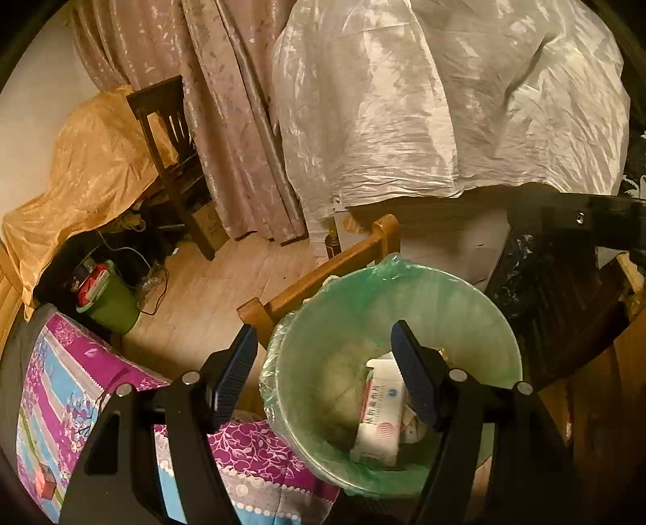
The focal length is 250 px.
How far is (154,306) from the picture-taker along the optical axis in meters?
1.07

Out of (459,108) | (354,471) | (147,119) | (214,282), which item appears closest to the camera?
(354,471)

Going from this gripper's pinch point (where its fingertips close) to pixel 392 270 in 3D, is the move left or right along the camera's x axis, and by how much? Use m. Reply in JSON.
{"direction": "right", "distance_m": 0.077}

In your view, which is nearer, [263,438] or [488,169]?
[263,438]

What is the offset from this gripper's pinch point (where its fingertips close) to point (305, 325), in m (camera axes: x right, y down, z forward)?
(-0.022, 0.029, 0.133)

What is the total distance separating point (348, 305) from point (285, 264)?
33.87 inches

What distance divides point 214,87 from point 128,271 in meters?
1.04

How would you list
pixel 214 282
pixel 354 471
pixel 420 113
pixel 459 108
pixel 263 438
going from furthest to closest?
1. pixel 214 282
2. pixel 459 108
3. pixel 420 113
4. pixel 263 438
5. pixel 354 471

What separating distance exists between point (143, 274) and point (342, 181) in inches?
51.43

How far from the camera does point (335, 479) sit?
0.15m

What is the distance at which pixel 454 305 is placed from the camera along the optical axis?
0.27 meters

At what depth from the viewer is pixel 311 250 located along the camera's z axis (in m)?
1.15

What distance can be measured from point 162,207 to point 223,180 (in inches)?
15.28

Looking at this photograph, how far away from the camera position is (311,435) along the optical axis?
195 millimetres

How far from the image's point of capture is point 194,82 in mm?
737

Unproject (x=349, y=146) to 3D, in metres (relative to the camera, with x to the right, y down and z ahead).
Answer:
(0.039, -0.200, 0.376)

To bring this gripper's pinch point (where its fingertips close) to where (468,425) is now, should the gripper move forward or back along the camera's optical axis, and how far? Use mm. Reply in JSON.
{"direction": "back", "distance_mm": 81}

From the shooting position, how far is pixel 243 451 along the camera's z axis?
0.630 ft

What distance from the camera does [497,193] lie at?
0.48 m

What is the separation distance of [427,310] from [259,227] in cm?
108.0

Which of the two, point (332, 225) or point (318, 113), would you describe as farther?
point (332, 225)

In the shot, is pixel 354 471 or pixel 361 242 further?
pixel 361 242

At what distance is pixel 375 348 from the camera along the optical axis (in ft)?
1.07

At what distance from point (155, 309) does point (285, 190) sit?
0.91 m

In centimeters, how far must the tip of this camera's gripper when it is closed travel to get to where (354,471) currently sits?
16.8

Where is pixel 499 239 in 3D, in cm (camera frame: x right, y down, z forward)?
(48.5, -7.6, 56.3)

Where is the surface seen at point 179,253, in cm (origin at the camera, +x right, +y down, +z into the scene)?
(-91.5, -8.2, 136.2)
